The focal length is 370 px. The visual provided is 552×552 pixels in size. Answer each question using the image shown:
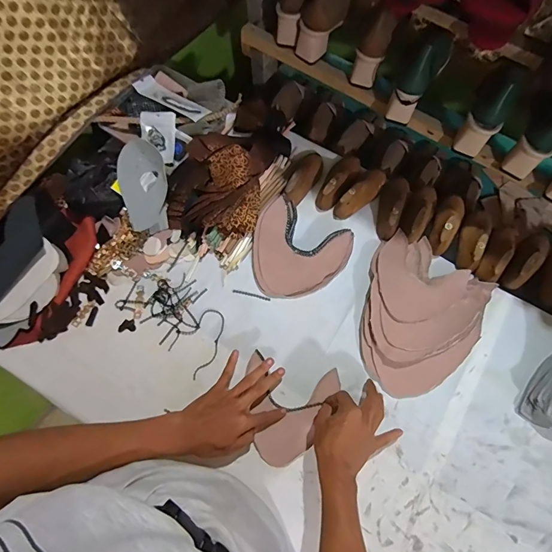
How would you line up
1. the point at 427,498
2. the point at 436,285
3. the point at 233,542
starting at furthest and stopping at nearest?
the point at 436,285
the point at 427,498
the point at 233,542

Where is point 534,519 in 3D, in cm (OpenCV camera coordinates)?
(39.9, 37.6, 56.7)

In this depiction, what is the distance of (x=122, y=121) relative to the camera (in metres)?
0.75

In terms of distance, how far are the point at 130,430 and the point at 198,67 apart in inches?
39.00

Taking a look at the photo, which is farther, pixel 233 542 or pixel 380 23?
pixel 380 23

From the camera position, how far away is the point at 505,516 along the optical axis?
56.7cm

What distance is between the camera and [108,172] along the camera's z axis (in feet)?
2.22

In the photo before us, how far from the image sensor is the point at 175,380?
24.62 inches

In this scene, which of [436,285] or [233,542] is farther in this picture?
[436,285]

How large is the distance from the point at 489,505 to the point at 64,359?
734 mm

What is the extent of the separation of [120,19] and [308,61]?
1.207 ft

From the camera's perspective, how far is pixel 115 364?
2.085 ft

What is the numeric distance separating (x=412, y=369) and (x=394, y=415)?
0.08 meters

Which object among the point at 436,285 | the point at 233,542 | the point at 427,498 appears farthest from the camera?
the point at 436,285

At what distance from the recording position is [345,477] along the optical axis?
1.561 ft

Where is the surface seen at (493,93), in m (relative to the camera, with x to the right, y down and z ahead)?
(0.343, -0.287, 0.578)

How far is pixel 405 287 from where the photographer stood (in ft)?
2.13

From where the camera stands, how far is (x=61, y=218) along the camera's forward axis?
736mm

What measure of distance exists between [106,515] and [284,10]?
0.79 metres

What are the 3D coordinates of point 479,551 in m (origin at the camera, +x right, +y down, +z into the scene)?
(0.306, 0.414, 0.552)

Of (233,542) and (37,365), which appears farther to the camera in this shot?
(37,365)

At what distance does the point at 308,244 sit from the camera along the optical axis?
73.0 cm

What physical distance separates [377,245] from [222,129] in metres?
0.41
